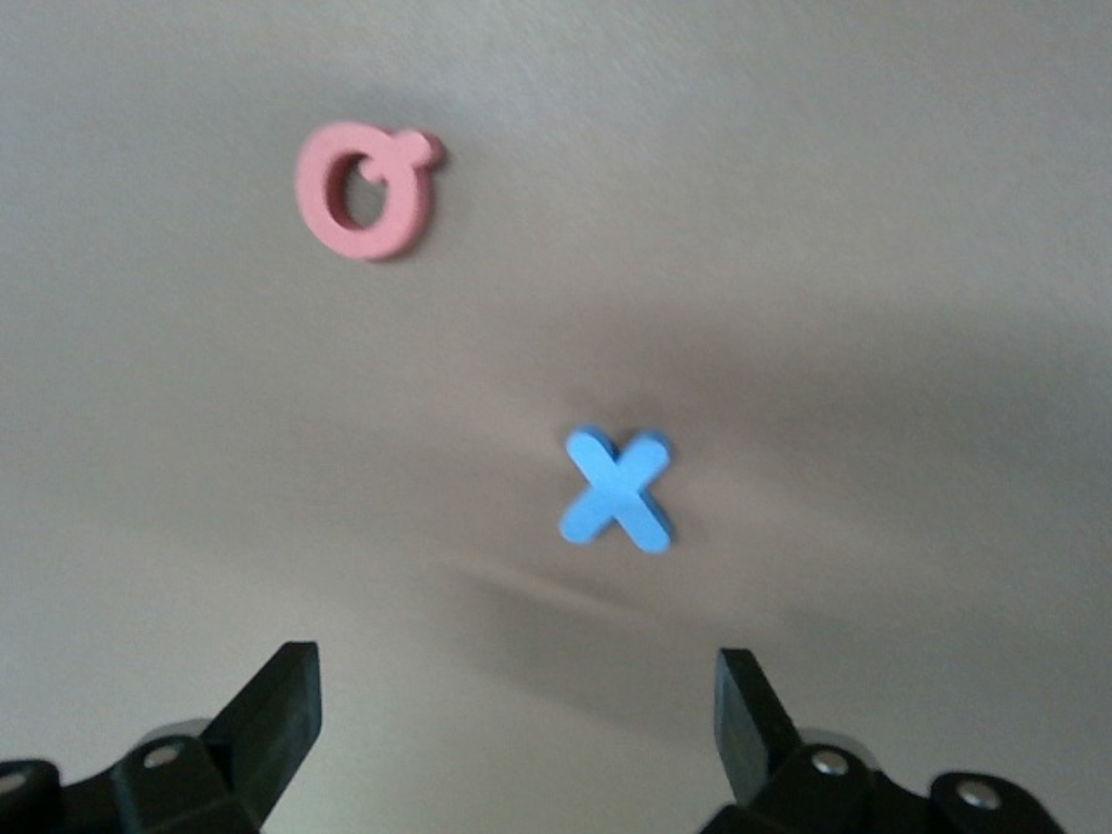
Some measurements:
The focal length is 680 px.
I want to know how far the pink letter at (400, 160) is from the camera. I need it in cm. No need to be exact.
Around 16 centimetres.
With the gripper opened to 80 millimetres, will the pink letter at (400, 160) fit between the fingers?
Yes.
